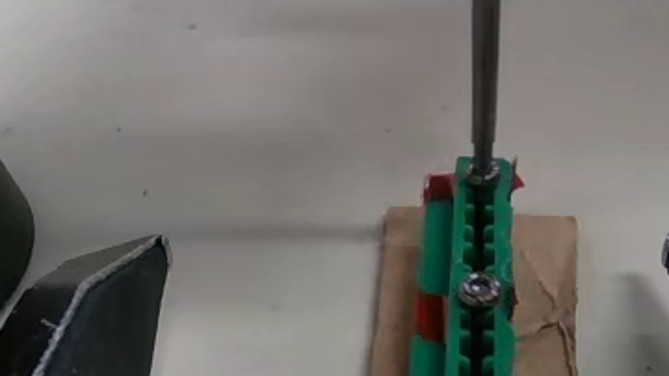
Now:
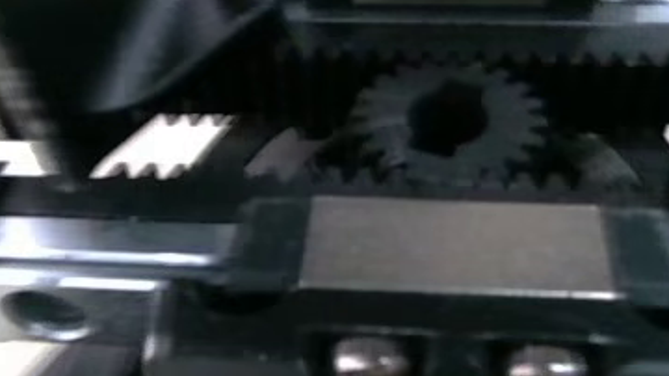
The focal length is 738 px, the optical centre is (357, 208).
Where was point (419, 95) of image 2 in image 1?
out of view
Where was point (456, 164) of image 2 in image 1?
out of view
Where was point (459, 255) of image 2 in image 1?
out of view
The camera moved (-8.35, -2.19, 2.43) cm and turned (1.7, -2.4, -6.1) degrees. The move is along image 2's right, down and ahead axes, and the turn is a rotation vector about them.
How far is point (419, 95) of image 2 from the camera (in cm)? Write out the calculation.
Match in image 1: out of view, so can't triangulate
Depth by eye ~ 6.8 cm
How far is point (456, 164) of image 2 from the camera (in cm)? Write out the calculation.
Match in image 1: out of view, so can't triangulate
Depth by eye ~ 6.3 cm
